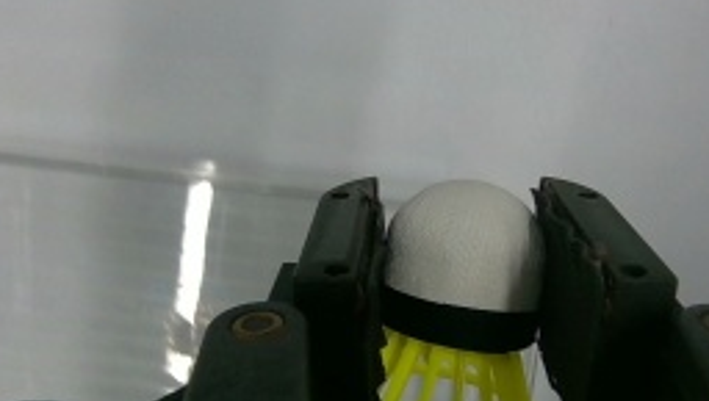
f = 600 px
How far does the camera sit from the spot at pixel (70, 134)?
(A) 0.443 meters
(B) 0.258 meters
(B)
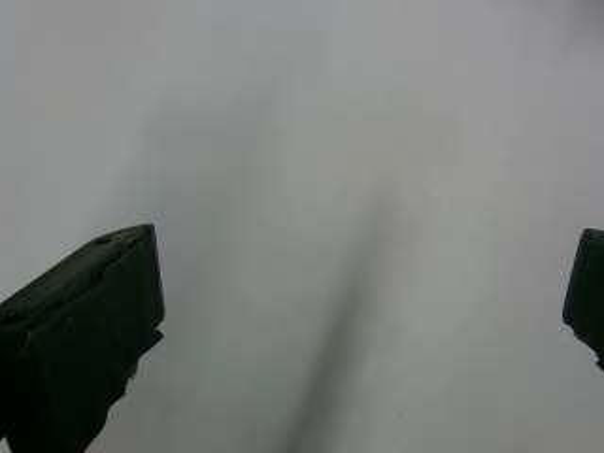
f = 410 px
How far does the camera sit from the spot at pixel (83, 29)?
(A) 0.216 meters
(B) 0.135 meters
(A)
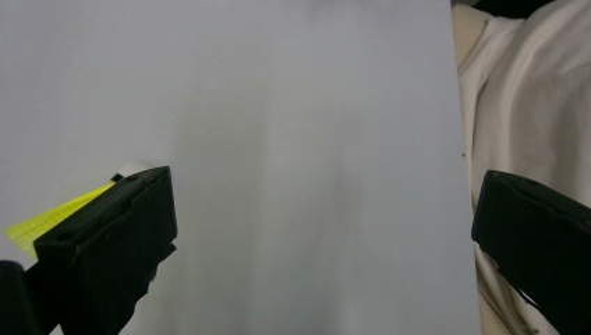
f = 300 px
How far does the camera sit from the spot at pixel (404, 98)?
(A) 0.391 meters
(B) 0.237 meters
(B)
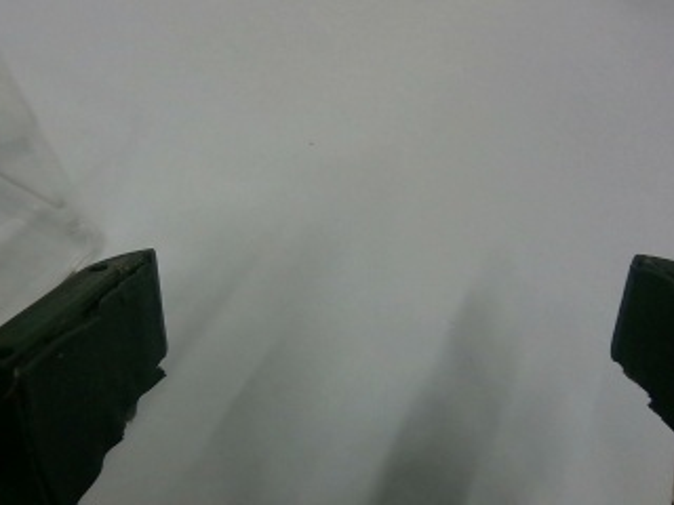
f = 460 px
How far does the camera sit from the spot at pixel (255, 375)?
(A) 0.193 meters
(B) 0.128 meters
(B)
